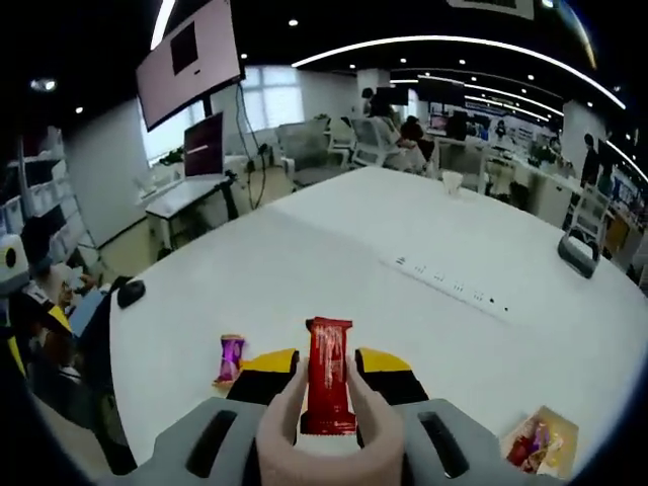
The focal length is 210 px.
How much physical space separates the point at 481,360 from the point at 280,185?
144.34 inches

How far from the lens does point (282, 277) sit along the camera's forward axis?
392 mm

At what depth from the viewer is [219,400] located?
0.054 metres

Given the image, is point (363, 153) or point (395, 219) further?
point (363, 153)

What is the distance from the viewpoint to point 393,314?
0.305 meters

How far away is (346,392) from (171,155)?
9.076ft

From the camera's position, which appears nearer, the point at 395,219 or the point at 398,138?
the point at 395,219

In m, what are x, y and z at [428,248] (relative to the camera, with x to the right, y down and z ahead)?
(0.218, -0.005, 0.426)

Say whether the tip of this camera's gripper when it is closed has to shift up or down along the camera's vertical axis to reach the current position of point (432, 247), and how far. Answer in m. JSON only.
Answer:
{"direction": "up", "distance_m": 0.063}

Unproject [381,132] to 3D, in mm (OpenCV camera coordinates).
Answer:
(491, -1081, 1701)

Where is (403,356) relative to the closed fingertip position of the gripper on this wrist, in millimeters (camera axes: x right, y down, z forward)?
(88, 83, 117)

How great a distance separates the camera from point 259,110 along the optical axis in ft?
12.950

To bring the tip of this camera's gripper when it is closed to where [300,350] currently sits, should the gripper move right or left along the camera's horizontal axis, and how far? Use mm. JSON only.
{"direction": "left", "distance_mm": 48}

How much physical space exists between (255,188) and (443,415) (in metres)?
3.907

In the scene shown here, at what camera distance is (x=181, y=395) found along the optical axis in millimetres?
198

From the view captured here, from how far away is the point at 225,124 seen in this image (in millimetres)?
561

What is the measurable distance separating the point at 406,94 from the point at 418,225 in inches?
138.19

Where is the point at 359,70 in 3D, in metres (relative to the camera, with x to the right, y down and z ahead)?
(0.918, -5.058, 4.392)

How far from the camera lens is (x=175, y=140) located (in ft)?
9.715

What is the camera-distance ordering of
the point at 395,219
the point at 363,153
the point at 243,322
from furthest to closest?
the point at 363,153
the point at 395,219
the point at 243,322

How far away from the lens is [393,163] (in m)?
1.945

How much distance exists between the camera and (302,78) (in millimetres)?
4089

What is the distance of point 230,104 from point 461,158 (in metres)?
4.433

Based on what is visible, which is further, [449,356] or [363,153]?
[363,153]

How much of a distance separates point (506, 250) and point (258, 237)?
24.68 inches

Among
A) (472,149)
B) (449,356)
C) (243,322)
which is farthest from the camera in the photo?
(472,149)

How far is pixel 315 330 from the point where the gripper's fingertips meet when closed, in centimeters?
2.9
